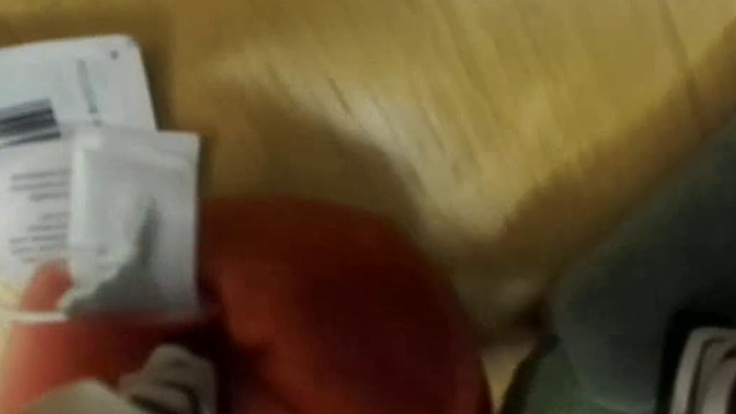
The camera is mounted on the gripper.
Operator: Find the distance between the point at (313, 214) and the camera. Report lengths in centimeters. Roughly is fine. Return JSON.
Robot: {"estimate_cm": 17}
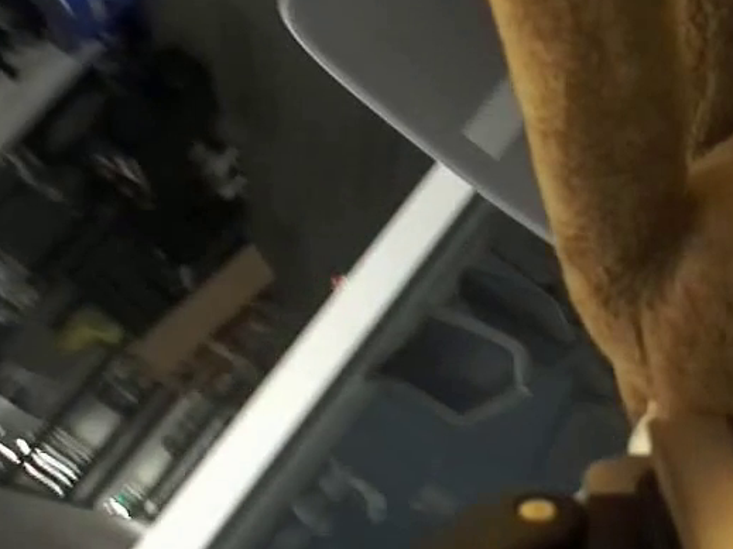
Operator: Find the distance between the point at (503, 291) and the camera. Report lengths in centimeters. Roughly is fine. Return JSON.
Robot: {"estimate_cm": 350}
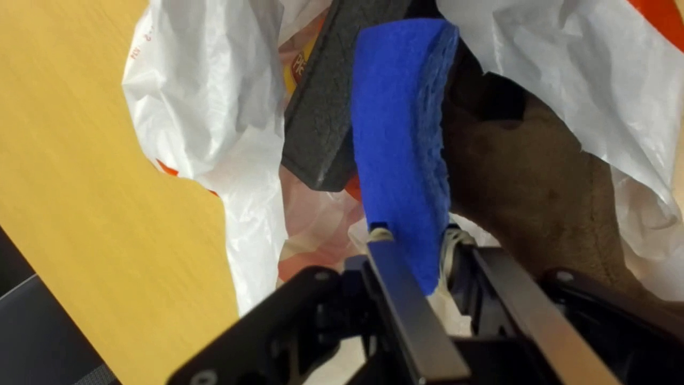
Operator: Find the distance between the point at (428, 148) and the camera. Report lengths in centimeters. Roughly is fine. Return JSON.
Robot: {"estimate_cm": 15}
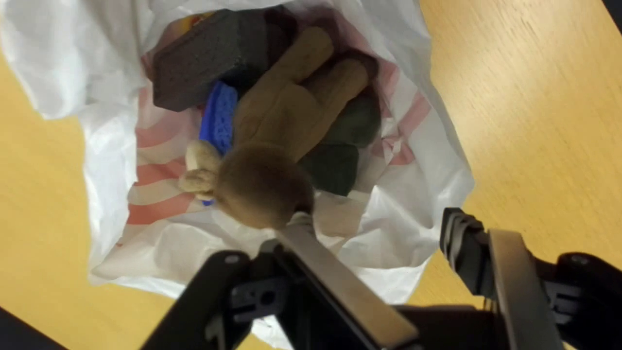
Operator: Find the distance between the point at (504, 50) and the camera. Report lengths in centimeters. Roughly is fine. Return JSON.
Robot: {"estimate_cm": 32}
